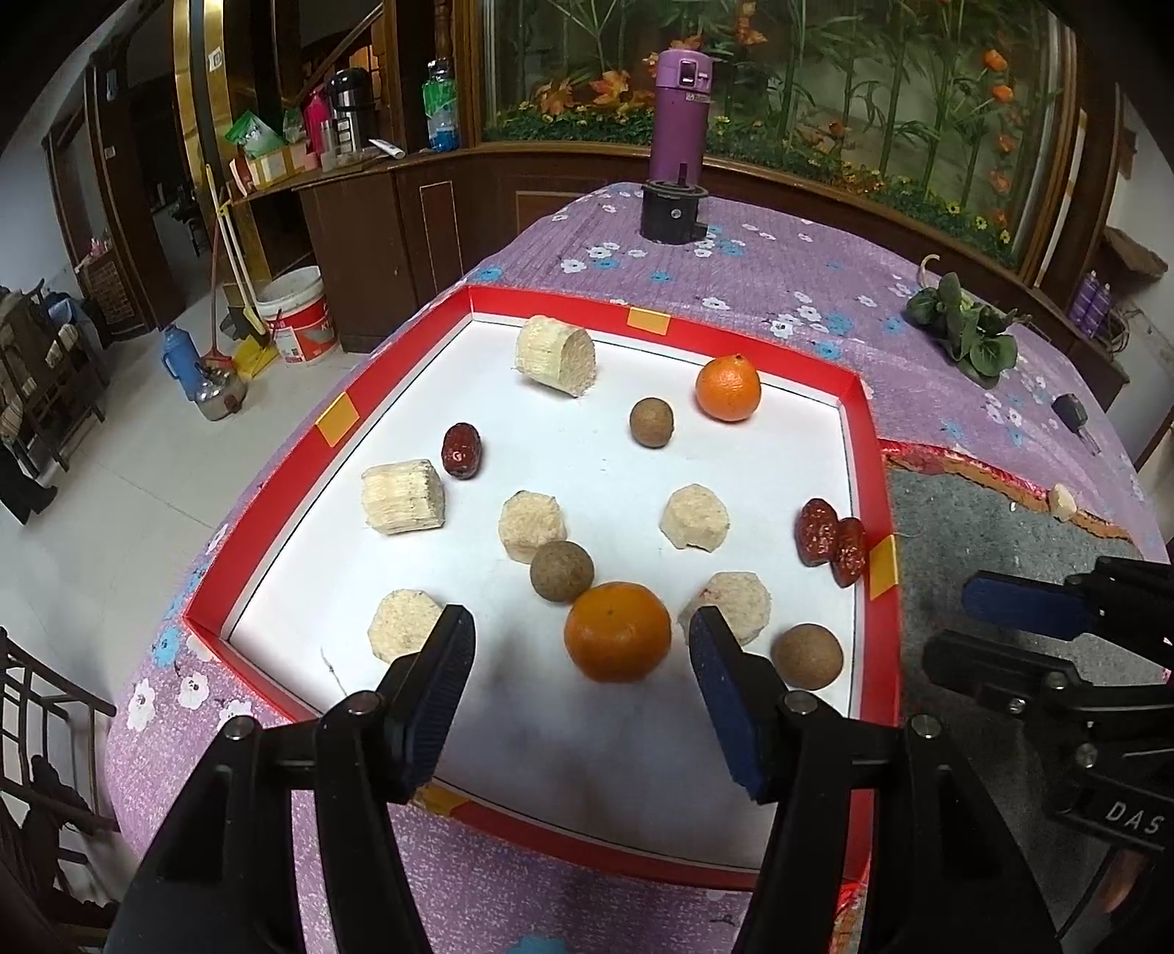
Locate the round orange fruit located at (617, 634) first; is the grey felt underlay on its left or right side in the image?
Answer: right
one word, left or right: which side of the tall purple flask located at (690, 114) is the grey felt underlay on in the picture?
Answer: right
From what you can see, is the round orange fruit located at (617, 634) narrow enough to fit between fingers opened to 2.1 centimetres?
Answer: No.
